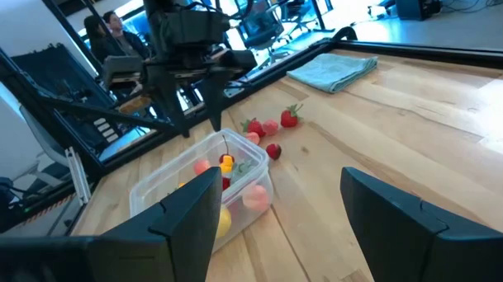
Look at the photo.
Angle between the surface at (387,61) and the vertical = 90°
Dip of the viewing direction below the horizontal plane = 26°
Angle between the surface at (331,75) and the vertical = 87°
